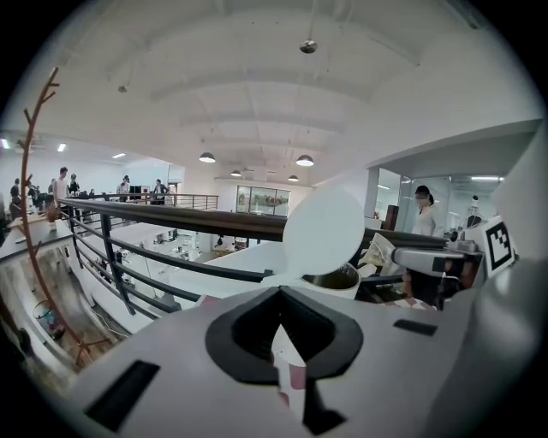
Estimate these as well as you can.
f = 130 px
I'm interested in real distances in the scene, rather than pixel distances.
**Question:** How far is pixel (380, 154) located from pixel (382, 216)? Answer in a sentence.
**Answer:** Between pixel (380, 154) and pixel (382, 216), the distance is 196 centimetres.

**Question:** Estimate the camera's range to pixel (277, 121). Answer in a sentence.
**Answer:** Pixel (277, 121) has a depth from the camera of 335 centimetres.

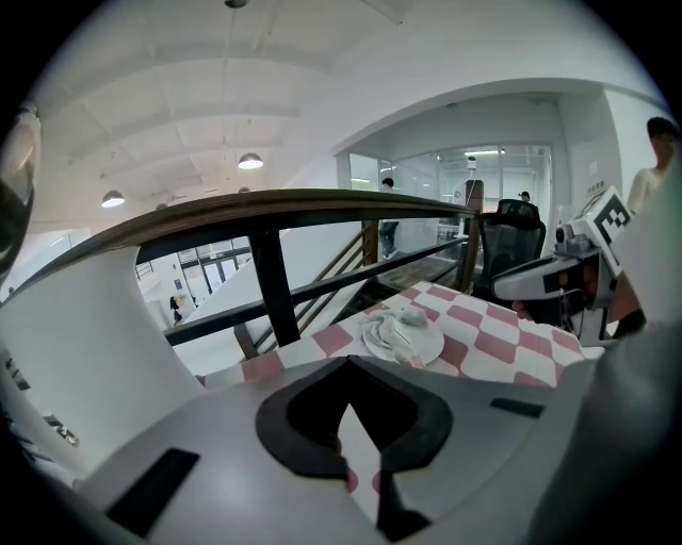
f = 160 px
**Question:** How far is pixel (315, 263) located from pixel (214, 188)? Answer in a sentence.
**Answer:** Between pixel (315, 263) and pixel (214, 188), the distance is 504 centimetres.

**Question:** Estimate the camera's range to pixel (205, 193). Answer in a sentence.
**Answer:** Pixel (205, 193) has a depth from the camera of 387 centimetres.

